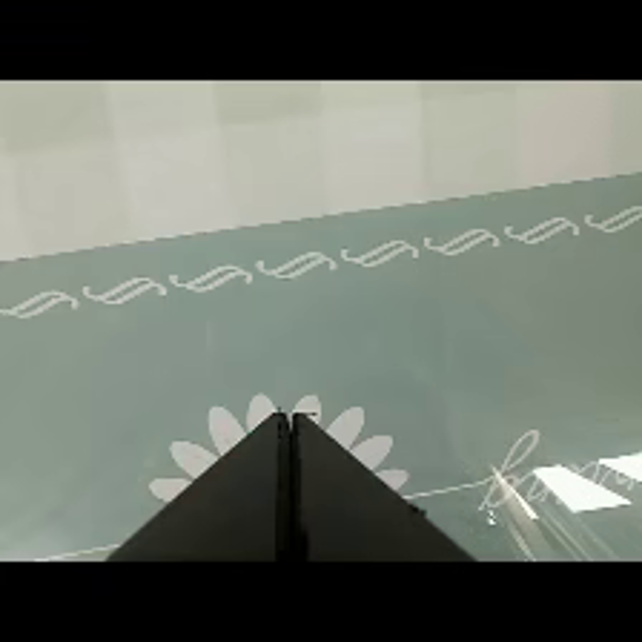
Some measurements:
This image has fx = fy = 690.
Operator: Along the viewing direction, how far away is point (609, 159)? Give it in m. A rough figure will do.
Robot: Approximately 0.29 meters.
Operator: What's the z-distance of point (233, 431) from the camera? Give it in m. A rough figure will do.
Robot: Approximately 0.30 meters.
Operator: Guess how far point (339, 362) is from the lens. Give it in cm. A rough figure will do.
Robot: Approximately 30 centimeters.
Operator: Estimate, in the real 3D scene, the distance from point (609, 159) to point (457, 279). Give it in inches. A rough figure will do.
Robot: Approximately 3 inches.
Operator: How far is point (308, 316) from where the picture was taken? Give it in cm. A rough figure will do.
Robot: Approximately 29 centimeters.
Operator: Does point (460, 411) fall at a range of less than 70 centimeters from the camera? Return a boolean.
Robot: True
